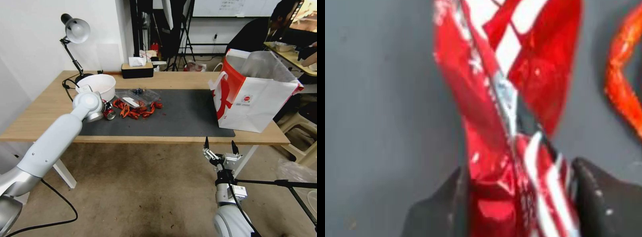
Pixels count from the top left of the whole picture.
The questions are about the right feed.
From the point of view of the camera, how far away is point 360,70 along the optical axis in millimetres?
163

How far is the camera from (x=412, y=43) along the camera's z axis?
172 millimetres

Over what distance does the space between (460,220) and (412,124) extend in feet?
0.202

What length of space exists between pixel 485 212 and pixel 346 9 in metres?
0.098

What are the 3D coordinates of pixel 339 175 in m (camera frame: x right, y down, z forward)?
(-0.055, 0.017, 0.147)

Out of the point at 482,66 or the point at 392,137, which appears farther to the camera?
the point at 392,137

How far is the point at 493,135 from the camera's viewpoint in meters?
0.118

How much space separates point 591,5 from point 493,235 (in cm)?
11.9

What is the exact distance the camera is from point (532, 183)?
10.8cm

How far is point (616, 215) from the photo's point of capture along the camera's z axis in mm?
98

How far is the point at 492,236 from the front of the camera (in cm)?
11.4

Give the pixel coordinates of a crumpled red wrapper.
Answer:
[510,72]

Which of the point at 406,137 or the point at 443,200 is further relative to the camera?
the point at 406,137

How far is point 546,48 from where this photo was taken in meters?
0.136

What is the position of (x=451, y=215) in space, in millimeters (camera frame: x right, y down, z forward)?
(-9, 20, 105)

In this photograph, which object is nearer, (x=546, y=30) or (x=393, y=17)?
(x=546, y=30)

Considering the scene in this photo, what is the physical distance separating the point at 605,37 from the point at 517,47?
0.262ft

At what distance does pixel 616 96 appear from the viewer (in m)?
0.175
